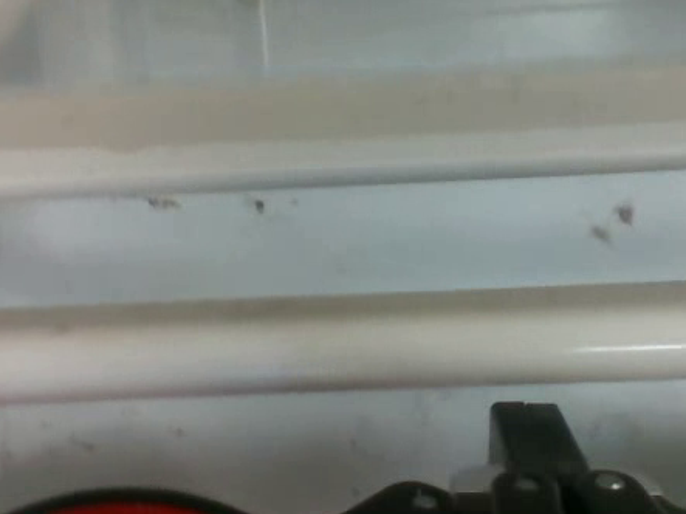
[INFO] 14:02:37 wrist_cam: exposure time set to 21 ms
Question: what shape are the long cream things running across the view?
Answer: long straight rounded bars

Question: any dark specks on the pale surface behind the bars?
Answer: Yes, there are a few dark specks on it.

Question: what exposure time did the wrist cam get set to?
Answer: It was set to 21 ms.

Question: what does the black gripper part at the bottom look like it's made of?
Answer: It looks like black plastic.

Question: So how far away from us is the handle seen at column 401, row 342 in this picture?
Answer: Roughly 192 mm.

